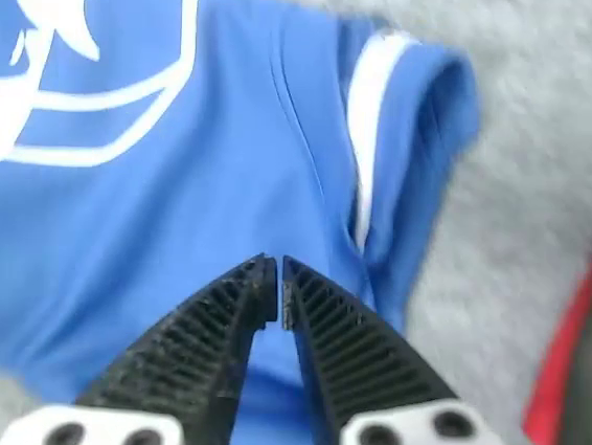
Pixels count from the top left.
> Is point (x=33, y=188) set back farther from the camera than point (x=100, y=392)? Yes or no?
Yes.
> Quick check: how far is point (x=397, y=369) from point (x=33, y=188), in centimetres?
16 cm.
> Which sits closer to the camera, point (x=397, y=369) or point (x=539, y=369), in this frame?
Point (x=397, y=369).
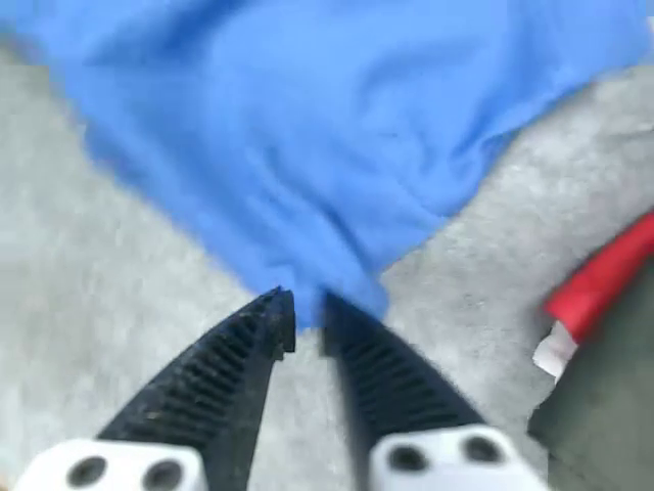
> Is point (x=87, y=418) set back farther from the camera than point (x=413, y=269)? Yes or no?
Yes.
> Quick check: how far is point (x=95, y=342) from point (x=109, y=102), in centimetres?
10 cm.
> Which sits closer to the camera, point (x=404, y=234) or point (x=95, y=342), in this frame?
Point (x=404, y=234).
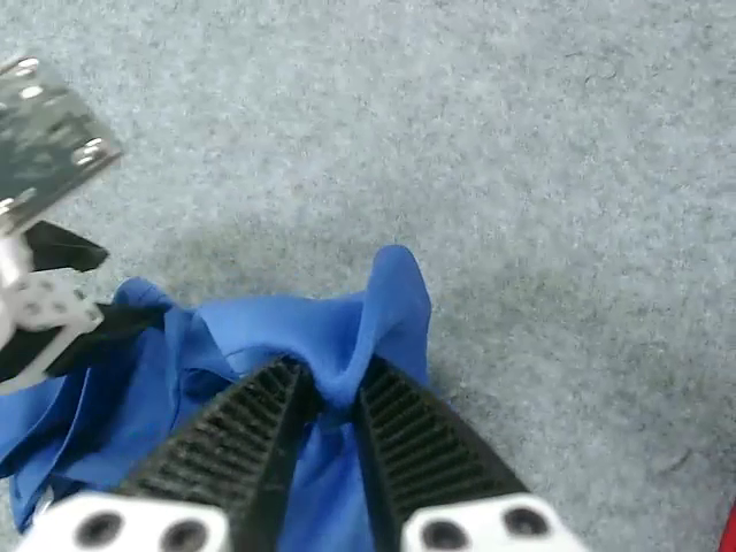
> Is point (x=239, y=89) set back farther from the camera than point (x=715, y=296)? Yes or no?
Yes.
> Quick check: how far is point (x=598, y=385) from point (x=715, y=296), in centimetres?
7 cm.
> Which sits closer to the camera, point (x=124, y=124) or point (x=228, y=487), in this frame?
Point (x=228, y=487).
